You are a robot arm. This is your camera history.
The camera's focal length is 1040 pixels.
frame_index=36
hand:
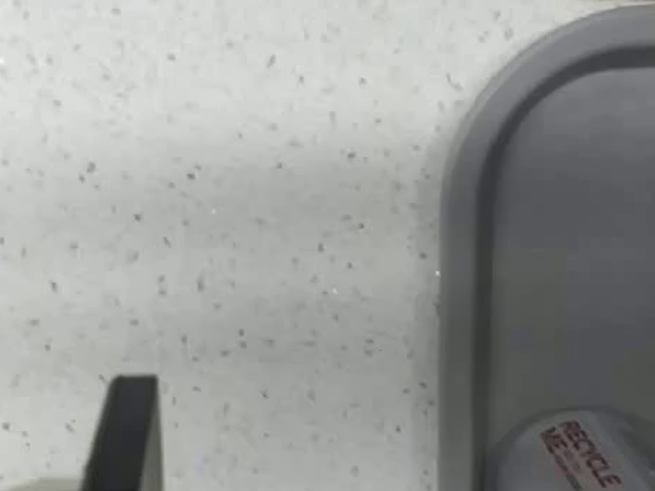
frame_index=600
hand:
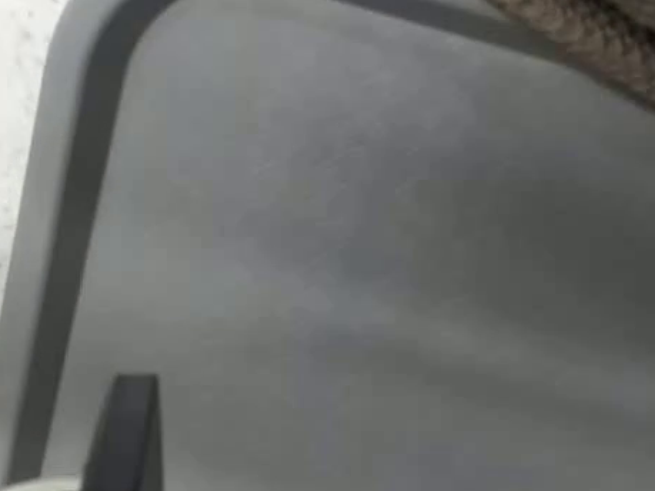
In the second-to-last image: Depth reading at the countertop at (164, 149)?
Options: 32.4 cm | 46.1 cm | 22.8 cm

32.4 cm

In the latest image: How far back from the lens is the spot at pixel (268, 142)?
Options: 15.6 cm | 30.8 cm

30.8 cm

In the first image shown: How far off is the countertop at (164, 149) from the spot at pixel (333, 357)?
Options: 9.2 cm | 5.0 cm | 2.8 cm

9.2 cm

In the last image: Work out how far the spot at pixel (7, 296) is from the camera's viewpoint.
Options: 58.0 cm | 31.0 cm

31.0 cm

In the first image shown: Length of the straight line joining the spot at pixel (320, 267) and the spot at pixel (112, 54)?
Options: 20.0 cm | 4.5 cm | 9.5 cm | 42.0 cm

9.5 cm

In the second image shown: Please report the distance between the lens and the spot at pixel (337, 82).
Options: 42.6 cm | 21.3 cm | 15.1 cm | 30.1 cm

30.1 cm

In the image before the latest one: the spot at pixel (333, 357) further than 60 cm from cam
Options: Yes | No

No

